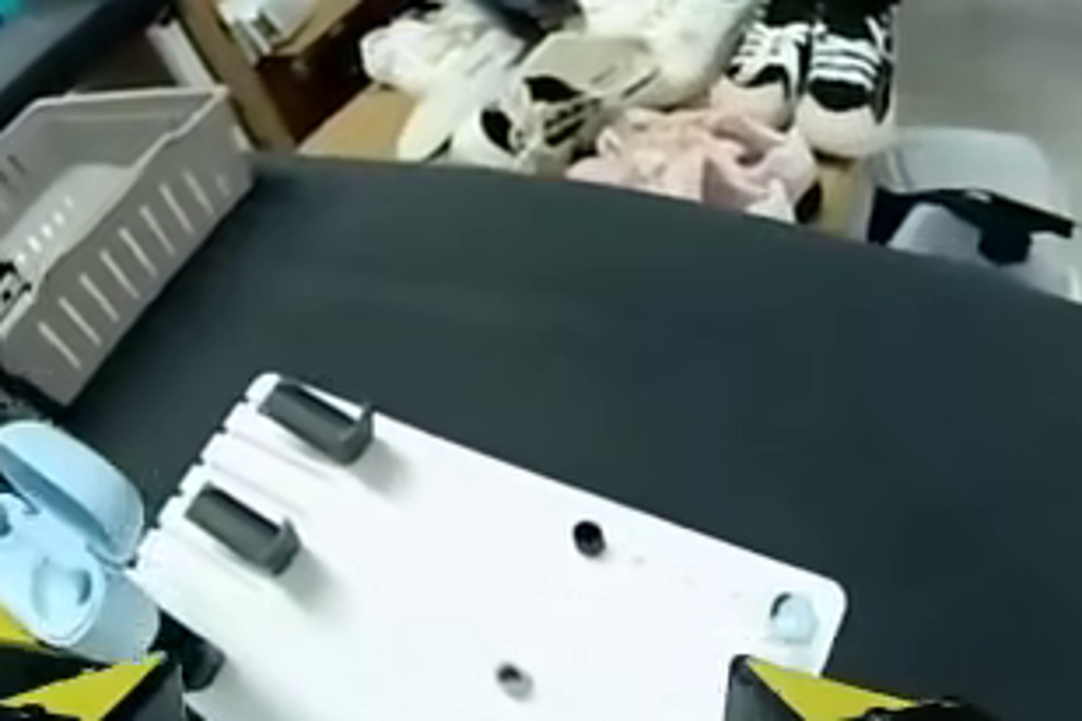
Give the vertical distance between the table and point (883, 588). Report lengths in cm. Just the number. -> 0.0
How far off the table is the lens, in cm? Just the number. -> 26.9
